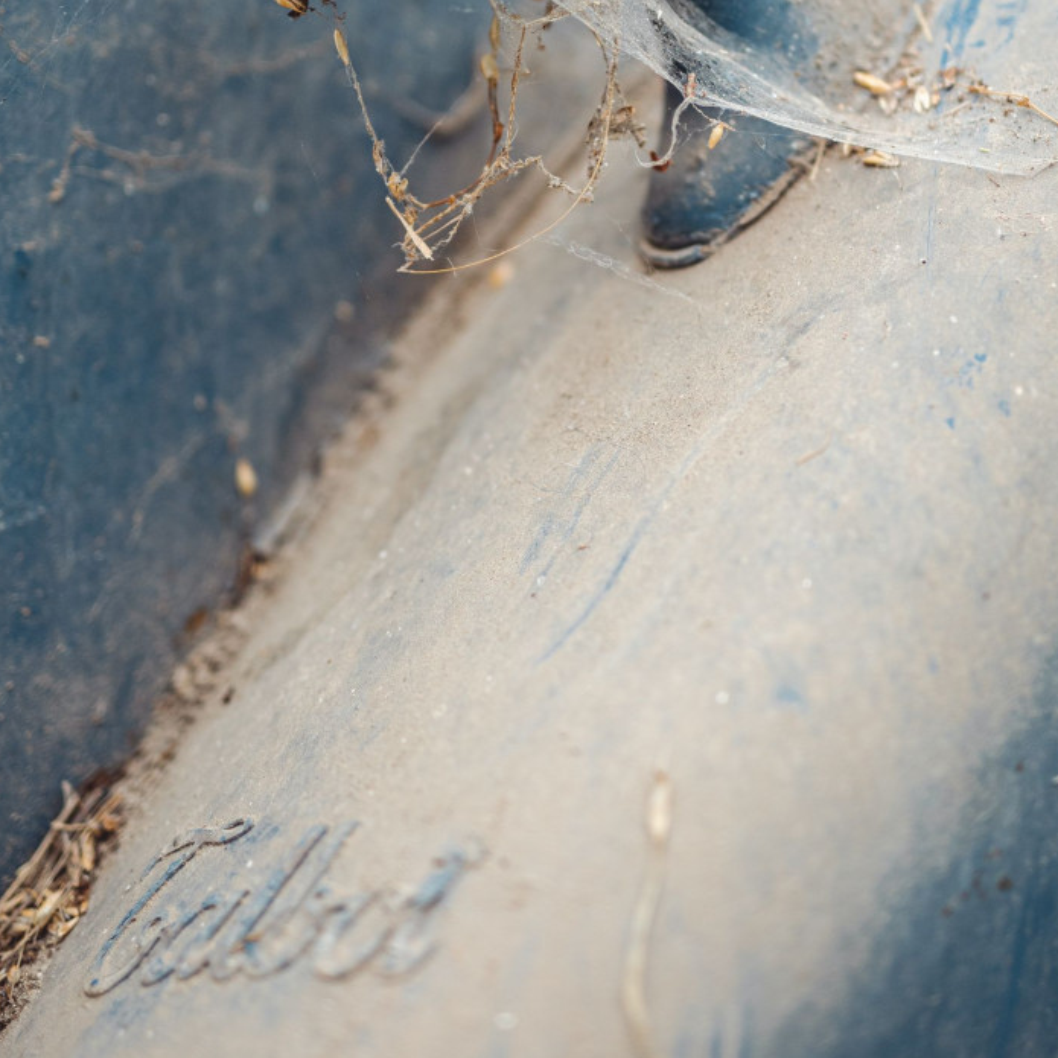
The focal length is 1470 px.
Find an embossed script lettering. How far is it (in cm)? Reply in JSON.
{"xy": [273, 917], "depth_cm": 29.2}
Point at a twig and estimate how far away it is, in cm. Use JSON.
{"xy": [640, 991], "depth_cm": 25.3}
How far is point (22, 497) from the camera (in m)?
0.394
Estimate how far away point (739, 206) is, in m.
0.377
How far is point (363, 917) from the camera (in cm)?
27.7
